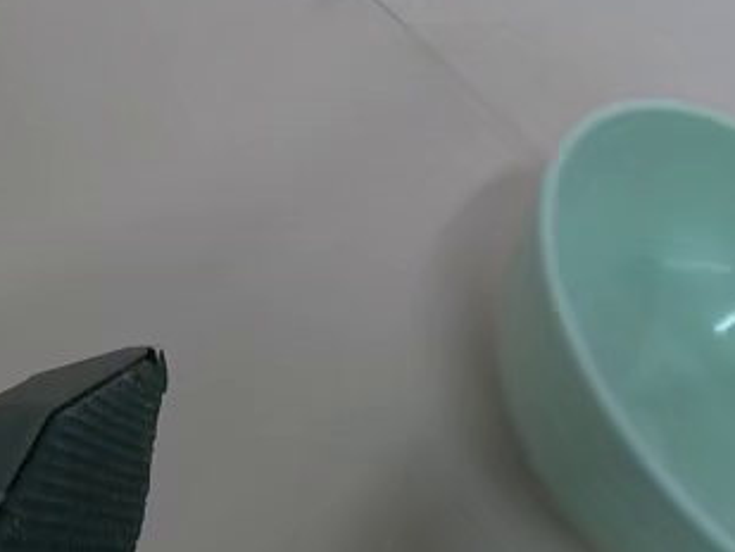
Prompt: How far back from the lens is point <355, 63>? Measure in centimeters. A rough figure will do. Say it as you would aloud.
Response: Thirty centimetres

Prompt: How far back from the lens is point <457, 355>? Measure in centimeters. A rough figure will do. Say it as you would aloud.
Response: Twenty-four centimetres

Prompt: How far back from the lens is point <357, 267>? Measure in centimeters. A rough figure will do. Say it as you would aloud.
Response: Twenty-five centimetres

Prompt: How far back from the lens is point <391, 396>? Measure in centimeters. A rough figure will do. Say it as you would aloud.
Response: Twenty-three centimetres

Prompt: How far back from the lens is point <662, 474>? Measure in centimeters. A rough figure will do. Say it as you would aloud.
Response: Eighteen centimetres

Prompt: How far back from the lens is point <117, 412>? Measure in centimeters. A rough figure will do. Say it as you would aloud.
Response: Nine centimetres

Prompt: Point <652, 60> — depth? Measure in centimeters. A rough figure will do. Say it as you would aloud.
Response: Thirty-eight centimetres

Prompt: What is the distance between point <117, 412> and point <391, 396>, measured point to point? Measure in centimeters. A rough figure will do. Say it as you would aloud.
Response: Fourteen centimetres

